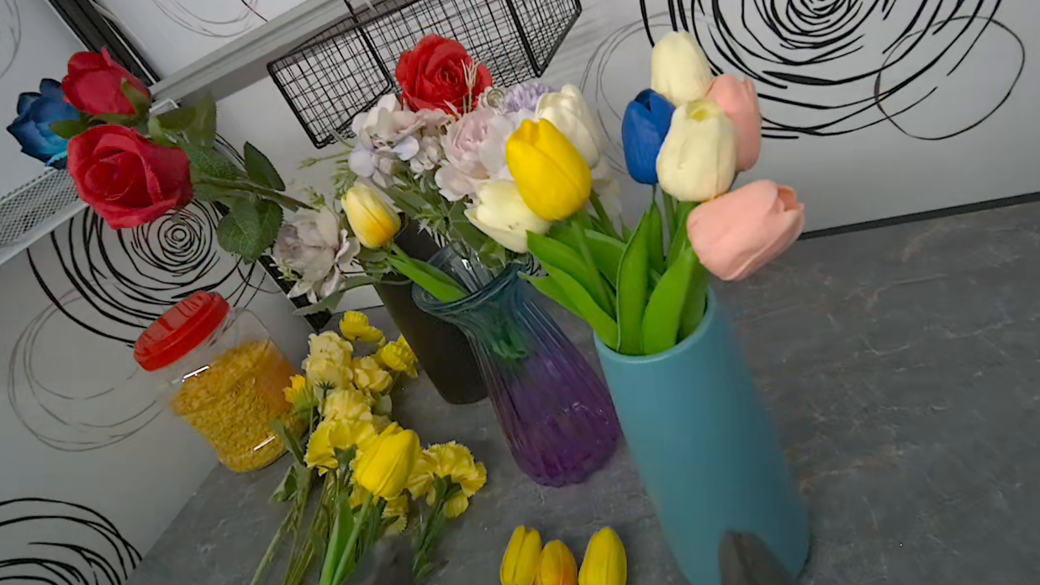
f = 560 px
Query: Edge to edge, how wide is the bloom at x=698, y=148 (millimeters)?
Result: About 31 mm across.
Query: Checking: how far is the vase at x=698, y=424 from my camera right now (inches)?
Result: 12.1 in.
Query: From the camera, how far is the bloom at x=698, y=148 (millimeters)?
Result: Roughly 238 mm from the viewpoint.
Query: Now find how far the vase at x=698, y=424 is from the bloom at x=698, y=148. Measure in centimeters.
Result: 14.9 cm
